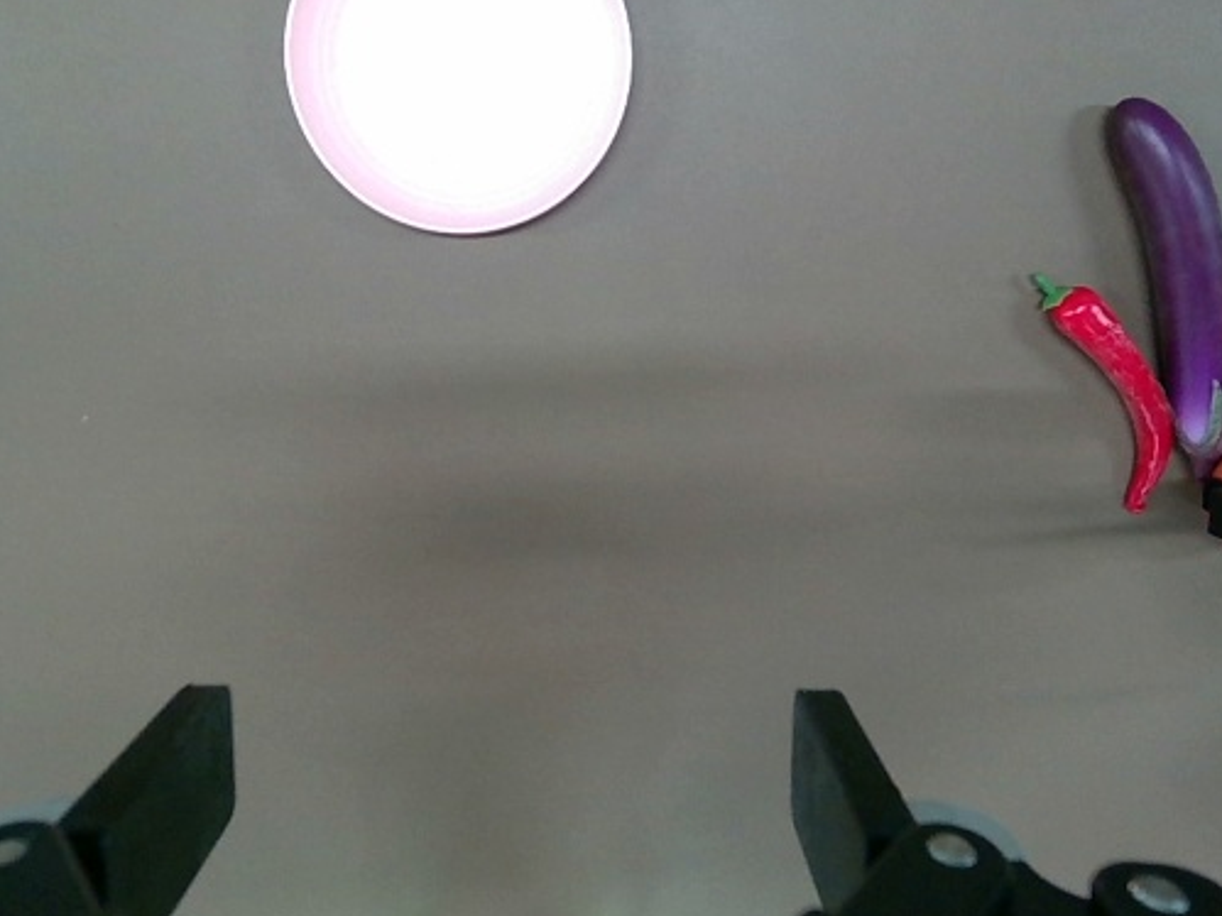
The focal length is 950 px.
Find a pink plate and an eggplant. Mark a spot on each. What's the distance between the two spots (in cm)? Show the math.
Pink plate: pixel (456, 23), depth ≈ 55.0 cm
Eggplant: pixel (1159, 162), depth ≈ 54.0 cm
Difference in the image plane ≈ 41.2 cm
Depth difference = 55.0 - 54.0 = 1.0 cm
Total distance = √(difference in the image plane² + depth difference²) = √(41.2² + 1.0²) = 41.2 cm
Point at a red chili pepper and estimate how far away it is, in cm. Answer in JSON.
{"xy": [1076, 309], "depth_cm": 57.0}
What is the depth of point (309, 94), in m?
0.545
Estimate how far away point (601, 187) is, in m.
0.576
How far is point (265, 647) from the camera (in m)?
0.633
